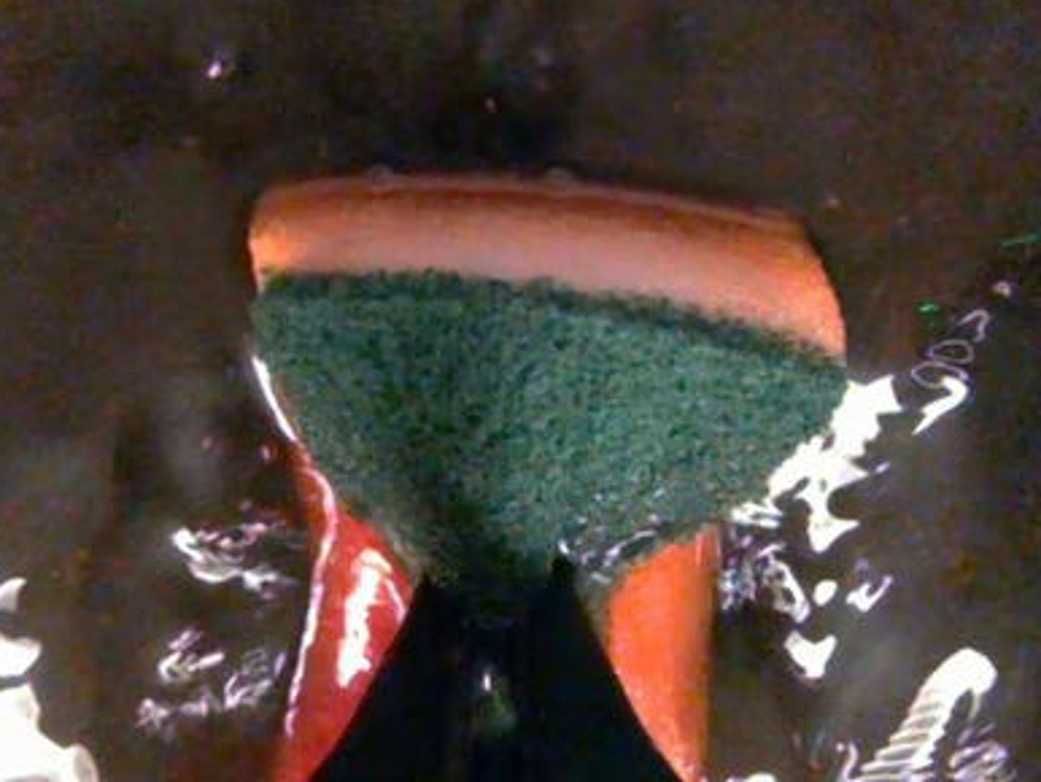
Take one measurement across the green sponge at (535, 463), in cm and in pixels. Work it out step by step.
Real size: about 3.0 cm
Opposite edges: (522, 593), (554, 284)
Size in the image = sqrt((554 - 522)^2 + (593 - 284)^2) = 311 px
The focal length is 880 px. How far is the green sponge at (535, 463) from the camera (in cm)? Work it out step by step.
Depth = focal length * real size / size in the image = 880 * 3.0 / 311 = 8.5 cm
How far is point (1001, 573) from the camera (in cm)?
11.3
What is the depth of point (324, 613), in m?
0.10
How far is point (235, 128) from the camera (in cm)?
9.2
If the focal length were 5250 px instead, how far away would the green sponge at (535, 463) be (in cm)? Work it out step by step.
Depth = focal length * real size / size in the image = 5250 * 3.0 / 311 = 50.6 cm
